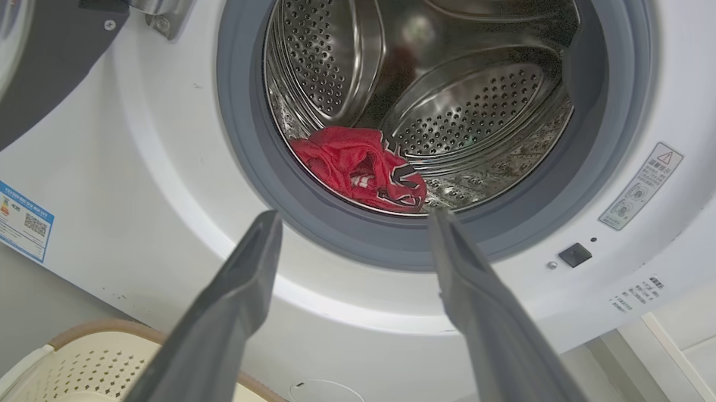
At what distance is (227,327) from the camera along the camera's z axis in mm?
75

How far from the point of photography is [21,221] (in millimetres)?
434

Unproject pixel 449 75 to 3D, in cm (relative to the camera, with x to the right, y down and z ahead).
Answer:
(16.2, -22.4, 66.1)

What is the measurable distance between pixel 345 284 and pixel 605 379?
140.3cm

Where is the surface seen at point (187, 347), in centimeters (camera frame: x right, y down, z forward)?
(-3.1, 2.6, 6.7)

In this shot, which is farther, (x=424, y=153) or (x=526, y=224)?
(x=424, y=153)

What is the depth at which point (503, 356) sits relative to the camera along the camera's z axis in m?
0.065

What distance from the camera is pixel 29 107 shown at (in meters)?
0.244

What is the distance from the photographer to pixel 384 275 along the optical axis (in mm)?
416

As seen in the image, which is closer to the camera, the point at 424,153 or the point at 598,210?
the point at 598,210

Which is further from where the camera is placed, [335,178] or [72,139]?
[335,178]

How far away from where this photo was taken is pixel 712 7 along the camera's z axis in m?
0.230

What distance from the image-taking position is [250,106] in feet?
1.077

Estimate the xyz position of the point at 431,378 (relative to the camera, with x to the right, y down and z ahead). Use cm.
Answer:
(9.3, 22.8, 47.8)

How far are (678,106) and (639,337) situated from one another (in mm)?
1619

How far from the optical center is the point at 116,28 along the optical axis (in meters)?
0.247

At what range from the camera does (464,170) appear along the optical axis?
0.727m

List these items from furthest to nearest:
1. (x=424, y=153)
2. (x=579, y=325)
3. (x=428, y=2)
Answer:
(x=424, y=153) → (x=428, y=2) → (x=579, y=325)

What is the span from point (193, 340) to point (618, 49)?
310 millimetres

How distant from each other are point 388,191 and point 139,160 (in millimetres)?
277

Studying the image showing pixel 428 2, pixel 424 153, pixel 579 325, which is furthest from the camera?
pixel 424 153

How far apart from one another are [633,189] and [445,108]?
425mm

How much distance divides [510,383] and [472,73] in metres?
0.669
